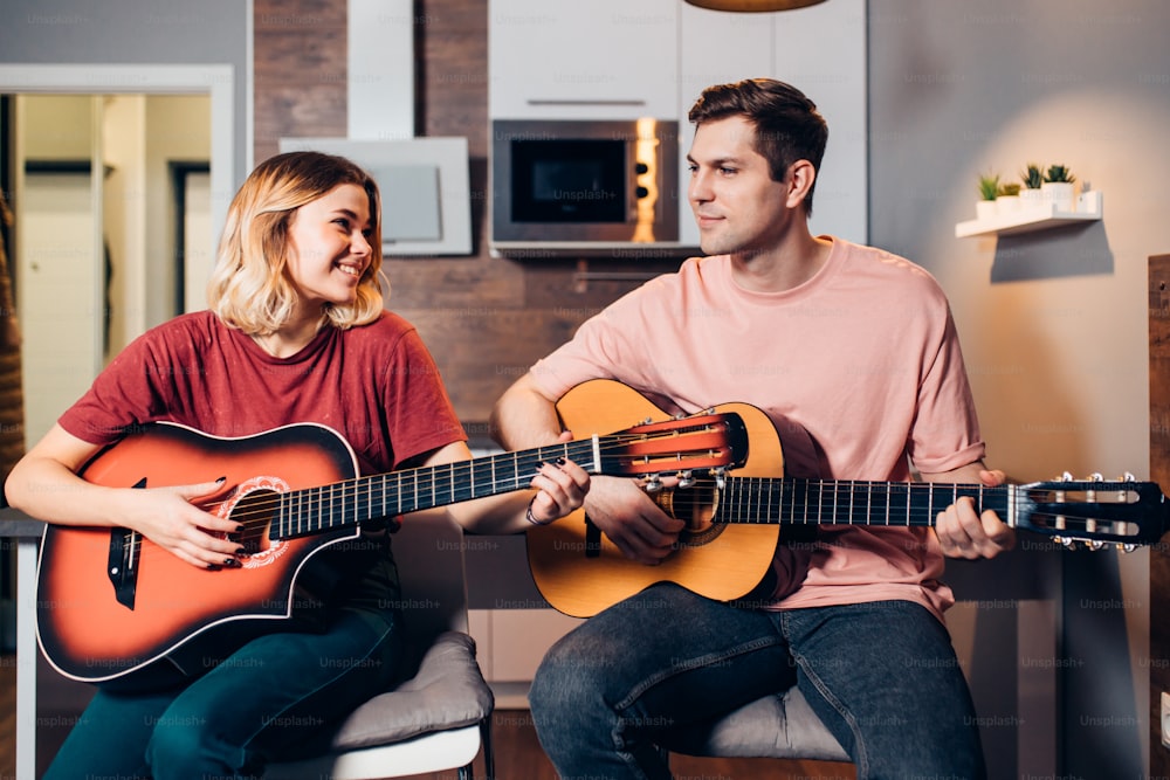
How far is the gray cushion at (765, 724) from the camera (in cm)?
133.5
